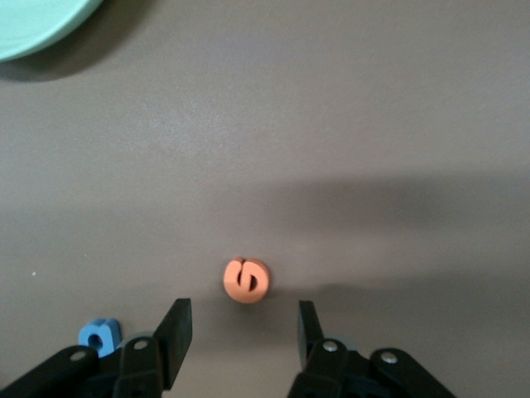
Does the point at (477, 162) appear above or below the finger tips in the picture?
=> above
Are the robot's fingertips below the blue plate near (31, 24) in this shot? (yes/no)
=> yes
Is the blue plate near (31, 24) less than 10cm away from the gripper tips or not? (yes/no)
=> no
